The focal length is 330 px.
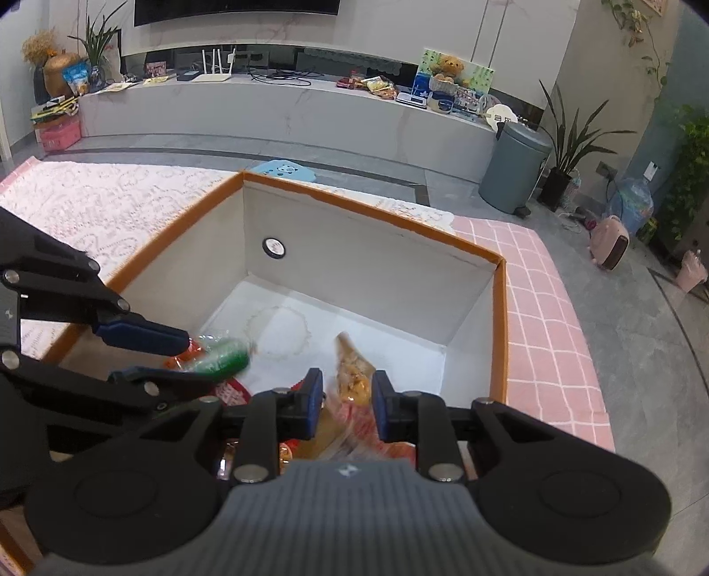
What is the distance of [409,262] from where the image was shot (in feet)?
0.823

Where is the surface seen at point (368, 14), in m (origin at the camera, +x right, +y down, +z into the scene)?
(0.080, -1.394, 1.180)

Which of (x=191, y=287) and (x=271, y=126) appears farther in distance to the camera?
(x=271, y=126)

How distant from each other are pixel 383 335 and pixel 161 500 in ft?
0.858

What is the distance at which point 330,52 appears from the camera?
1.391 meters

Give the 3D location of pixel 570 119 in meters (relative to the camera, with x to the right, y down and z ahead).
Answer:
(1.198, -0.988, 1.332)

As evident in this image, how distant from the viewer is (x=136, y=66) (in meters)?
1.385

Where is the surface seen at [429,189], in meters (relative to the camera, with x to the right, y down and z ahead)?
(0.347, -0.495, 1.416)

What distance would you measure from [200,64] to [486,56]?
5.053ft

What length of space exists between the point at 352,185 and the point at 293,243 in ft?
3.721

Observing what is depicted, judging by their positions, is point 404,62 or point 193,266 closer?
point 193,266

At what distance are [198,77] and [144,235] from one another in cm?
158.7

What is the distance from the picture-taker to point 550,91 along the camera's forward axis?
1294mm

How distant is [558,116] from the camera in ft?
4.388

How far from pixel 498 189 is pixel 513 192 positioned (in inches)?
2.93

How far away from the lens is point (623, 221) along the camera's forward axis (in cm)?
149.6

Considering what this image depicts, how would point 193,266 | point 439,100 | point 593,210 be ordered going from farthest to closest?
1. point 593,210
2. point 439,100
3. point 193,266

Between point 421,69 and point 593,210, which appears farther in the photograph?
point 593,210

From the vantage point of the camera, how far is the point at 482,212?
4.471 feet

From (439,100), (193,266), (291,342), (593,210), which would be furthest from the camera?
(593,210)

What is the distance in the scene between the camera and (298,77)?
1444 mm

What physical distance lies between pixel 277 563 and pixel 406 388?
0.235m

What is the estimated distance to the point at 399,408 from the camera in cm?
9.3
